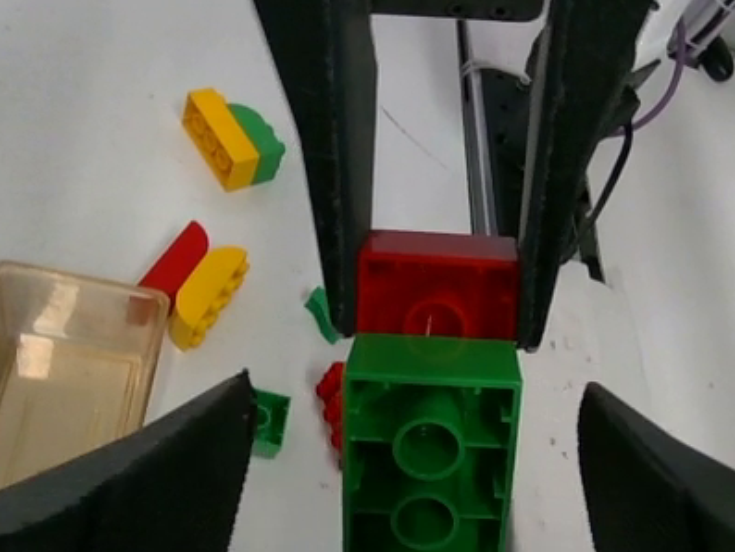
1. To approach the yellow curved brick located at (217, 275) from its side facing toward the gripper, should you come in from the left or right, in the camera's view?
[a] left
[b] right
b
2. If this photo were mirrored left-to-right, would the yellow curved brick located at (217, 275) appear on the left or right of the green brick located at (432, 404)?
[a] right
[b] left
a
